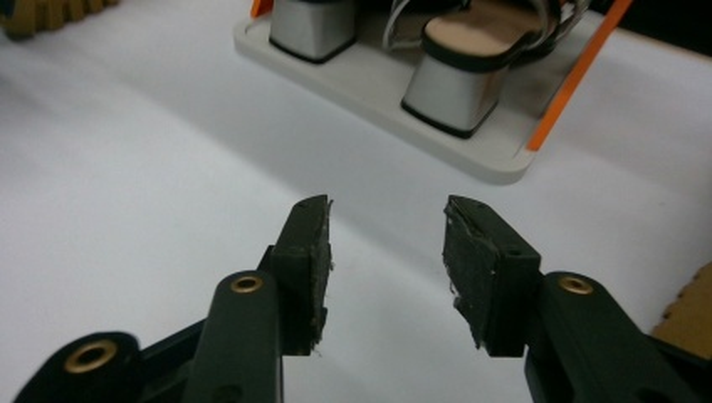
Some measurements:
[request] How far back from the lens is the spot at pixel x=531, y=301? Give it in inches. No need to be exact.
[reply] The depth is 3 in.
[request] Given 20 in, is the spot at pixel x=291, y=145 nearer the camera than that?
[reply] Yep.
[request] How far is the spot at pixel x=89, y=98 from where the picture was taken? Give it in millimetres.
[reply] That's 238 mm.
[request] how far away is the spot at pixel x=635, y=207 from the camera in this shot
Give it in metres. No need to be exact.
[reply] 0.21 m or so.
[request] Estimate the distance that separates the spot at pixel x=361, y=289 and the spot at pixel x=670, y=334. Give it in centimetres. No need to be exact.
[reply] Roughly 13 cm in a straight line.
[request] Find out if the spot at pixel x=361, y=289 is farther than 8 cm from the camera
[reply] Yep.
